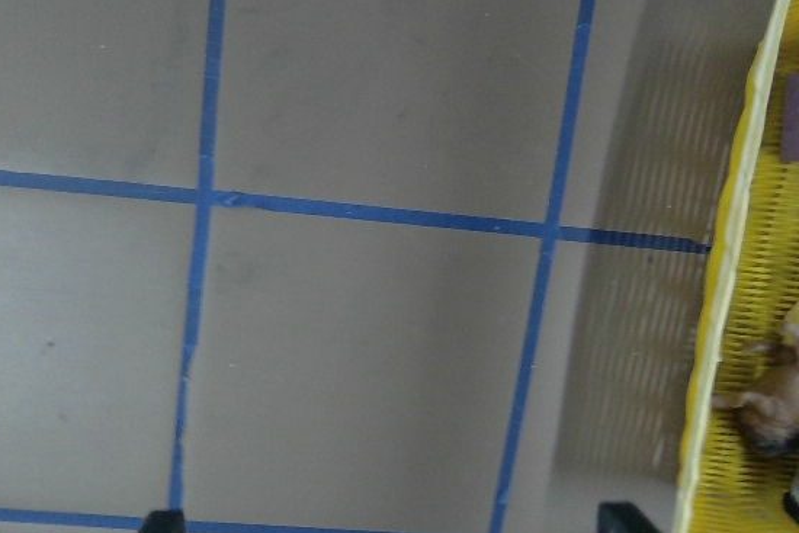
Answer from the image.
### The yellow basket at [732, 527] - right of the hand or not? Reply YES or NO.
YES

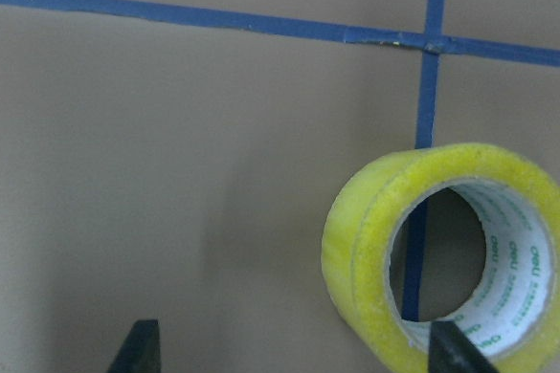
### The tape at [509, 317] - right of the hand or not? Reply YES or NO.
YES

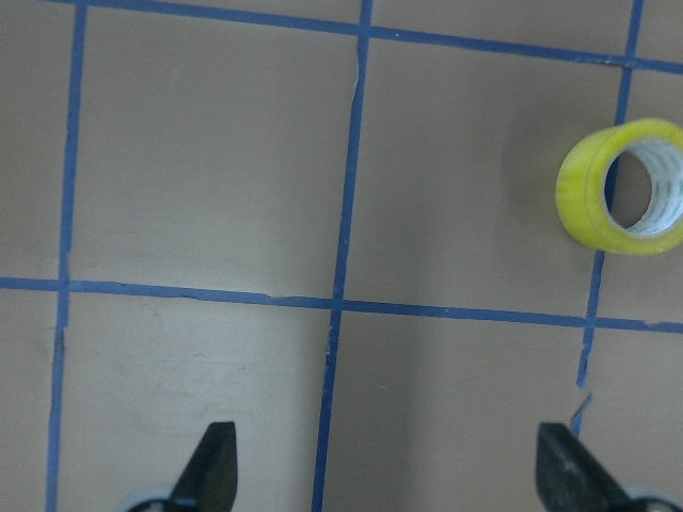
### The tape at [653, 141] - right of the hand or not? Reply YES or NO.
YES

